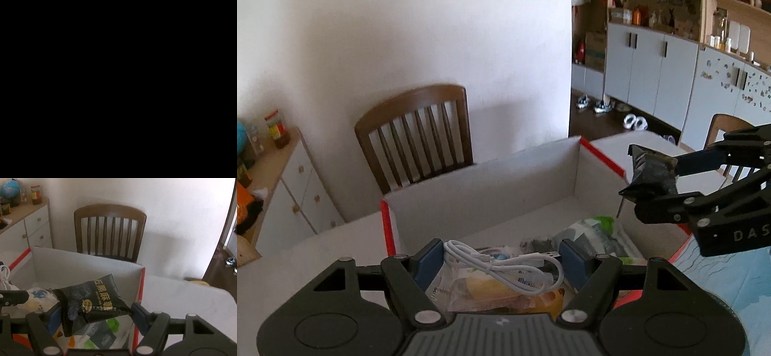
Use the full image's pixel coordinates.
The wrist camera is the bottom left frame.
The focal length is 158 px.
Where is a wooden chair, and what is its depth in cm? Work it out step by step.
Pixel: (109, 231)
Endpoints: (74, 224), (142, 236)
Span in the image = sqrt((142 - 74)^2 + (236 - 224)^2) = 69 px
Real span ≈ 44.8 cm
Depth = focal length * real span / span in the image = 158 * 44.8 / 69 = 102.6 cm
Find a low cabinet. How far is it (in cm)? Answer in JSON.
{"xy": [32, 229], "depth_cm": 91.6}
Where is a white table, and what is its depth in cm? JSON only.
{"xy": [187, 303], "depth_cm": 37.1}
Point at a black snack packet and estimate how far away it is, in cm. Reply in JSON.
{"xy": [98, 295], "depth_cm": 13.5}
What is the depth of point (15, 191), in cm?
92.9
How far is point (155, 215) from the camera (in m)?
0.959
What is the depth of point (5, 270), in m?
0.215
